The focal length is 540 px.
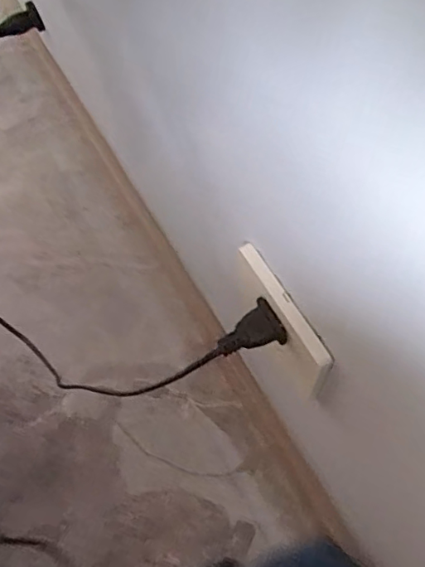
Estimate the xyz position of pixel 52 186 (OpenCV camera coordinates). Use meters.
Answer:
(-0.233, -0.142, 0.792)

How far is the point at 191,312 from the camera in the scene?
27.52 inches

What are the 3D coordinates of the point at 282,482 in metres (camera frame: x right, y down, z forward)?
(0.079, 0.227, 0.616)

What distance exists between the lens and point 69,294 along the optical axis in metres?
0.721

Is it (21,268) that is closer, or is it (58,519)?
(58,519)

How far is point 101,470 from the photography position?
627 millimetres

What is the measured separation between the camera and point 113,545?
1.955 ft

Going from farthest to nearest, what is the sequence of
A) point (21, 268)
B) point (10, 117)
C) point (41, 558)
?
point (10, 117) → point (21, 268) → point (41, 558)

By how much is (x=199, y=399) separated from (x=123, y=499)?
0.140 metres

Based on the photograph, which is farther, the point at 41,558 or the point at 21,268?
the point at 21,268

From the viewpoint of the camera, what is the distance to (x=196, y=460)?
0.633m

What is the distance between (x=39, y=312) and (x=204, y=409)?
0.822ft

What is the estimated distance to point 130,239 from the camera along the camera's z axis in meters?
0.751

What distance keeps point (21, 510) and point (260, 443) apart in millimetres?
280

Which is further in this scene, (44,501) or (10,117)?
(10,117)

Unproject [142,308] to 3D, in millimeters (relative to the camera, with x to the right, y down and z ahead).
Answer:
(-92, 33, 709)

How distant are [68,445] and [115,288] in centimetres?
20.6

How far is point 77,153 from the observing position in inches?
31.95

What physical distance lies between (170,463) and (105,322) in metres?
0.196

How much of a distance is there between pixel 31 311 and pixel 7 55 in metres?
0.457

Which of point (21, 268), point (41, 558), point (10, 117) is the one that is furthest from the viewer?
point (10, 117)

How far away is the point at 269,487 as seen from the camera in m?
0.616

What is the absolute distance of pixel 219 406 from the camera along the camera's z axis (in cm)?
65.1
